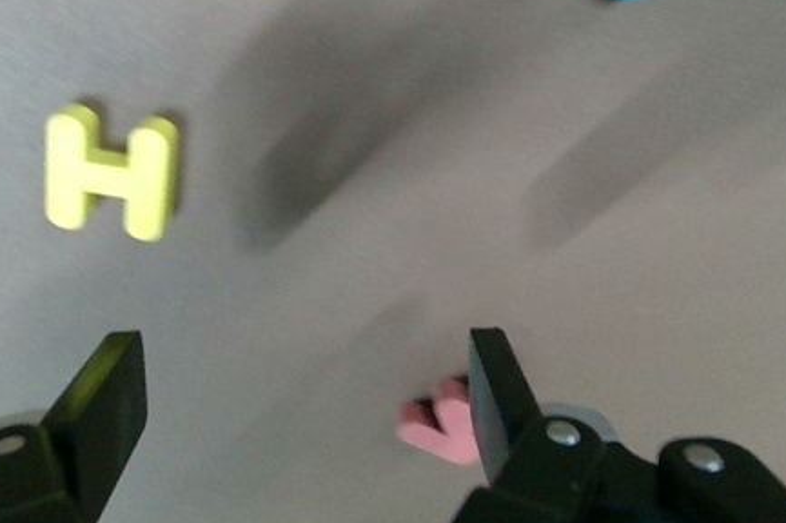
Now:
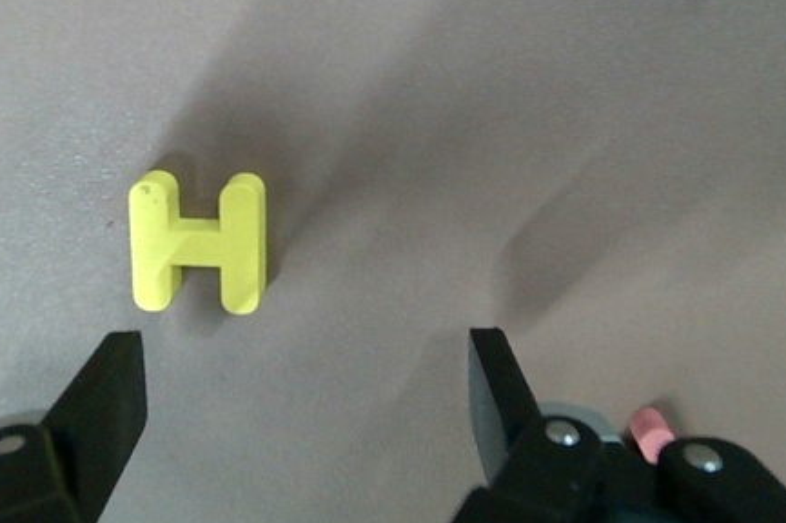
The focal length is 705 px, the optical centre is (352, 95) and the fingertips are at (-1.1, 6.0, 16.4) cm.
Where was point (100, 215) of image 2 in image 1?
[23, 135]
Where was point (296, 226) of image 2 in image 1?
[202, 168]
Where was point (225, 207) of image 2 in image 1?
[137, 149]
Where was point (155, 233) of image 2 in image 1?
[70, 162]
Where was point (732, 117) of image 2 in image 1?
[599, 126]
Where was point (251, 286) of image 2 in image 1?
[156, 218]
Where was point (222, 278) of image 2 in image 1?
[129, 208]
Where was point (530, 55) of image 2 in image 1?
[428, 47]
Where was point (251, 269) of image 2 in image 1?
[158, 204]
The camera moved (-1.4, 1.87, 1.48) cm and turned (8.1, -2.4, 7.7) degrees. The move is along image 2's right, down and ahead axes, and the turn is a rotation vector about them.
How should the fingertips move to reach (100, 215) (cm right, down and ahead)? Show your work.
Same point in image 1: (23, 135)
Lens distortion: small
Without the rotation = (23, 135) rotated by (-8.1, 2.4, -7.7) degrees = (66, 277)
Shift in y = 277 − 215 = 62 px
Pixels from centre = 277 − 95 = 182 px
Depth = (focal length × move down − pixels from centre × move ahead) / shift = (705 × 1.87 − 182 × 1.48) / 62 = (1318.35 − 269.36) / 62 = 1048.99 / 62 = 16.9 cm
Right of the camera = (x − centre x) × depth / focal length = (100 − 352) × 16.9 / 705 = -6.0 cm
Down from the camera = (y − centre y) × depth / focal length = (215 − 95) × 16.9 / 705 = 2.9 cm
Offset = (right, down, depth) − fingertips = (-6.0, 2.9, 16.9) − (-1.1, 6.0, 16.4) = (-4.9, -3.1, 0.5) cm
Is that point where the fingertips would close? no
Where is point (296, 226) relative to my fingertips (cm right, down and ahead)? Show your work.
Same point in image 1: (202, 168)
Lens distortion: small
Without the rotation = (202, 168) rotated by (-8.1, 2.4, -7.7) degrees = (247, 288)
Shift in y = 288 − 226 = 62 px
Pixels from centre = 288 − 95 = 193 px
Depth = (focal length × move down − pixels from centre × move ahead) / shift = (705 × 1.87 − 193 × 1.48) / 62 = (1318.35 − 285.64) / 62 = 1032.71 / 62 = 16.7 cm
Right of the camera = (x − centre x) × depth / focal length = (296 − 352) × 16.7 / 705 = -1.3 cm
Down from the camera = (y − centre y) × depth / focal length = (226 − 95) × 16.7 / 705 = 3.1 cm
Offset = (right, down, depth) − fingertips = (-1.3, 3.1, 16.7) − (-1.1, 6.0, 16.4) = (-0.2, -2.9, 0.3) cm
Is that point where the fingertips would close? no
